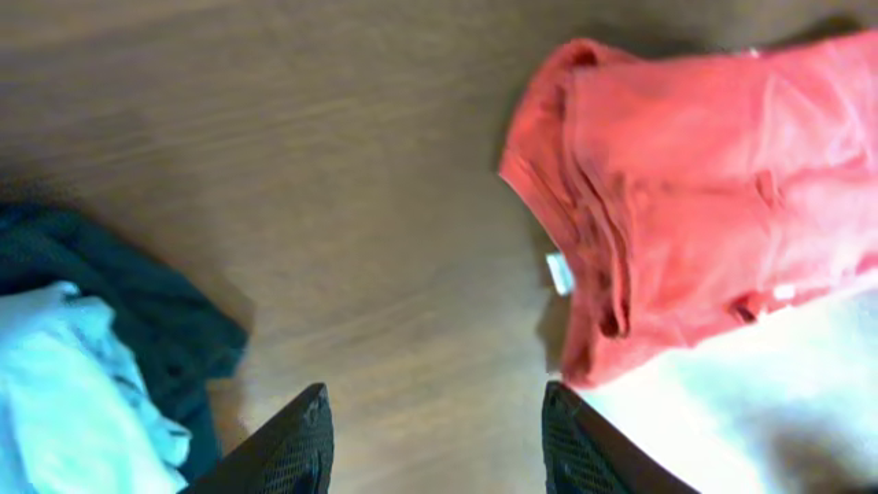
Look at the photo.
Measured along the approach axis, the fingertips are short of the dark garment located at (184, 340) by 16.9 centimetres.
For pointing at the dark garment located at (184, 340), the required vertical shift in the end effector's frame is down.
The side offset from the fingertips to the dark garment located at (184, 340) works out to 17.2 centimetres to the left.
